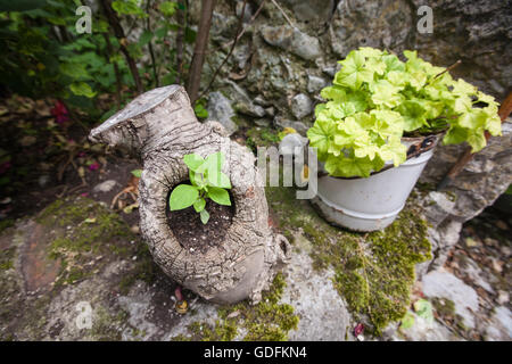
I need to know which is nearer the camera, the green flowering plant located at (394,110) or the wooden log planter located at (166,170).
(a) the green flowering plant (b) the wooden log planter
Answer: b
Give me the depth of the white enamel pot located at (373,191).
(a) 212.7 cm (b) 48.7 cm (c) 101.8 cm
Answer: b
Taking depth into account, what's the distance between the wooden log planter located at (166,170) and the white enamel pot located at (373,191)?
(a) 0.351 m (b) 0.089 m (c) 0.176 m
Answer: a
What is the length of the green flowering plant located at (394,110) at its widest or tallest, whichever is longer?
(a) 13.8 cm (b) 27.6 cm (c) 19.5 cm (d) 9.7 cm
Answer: b
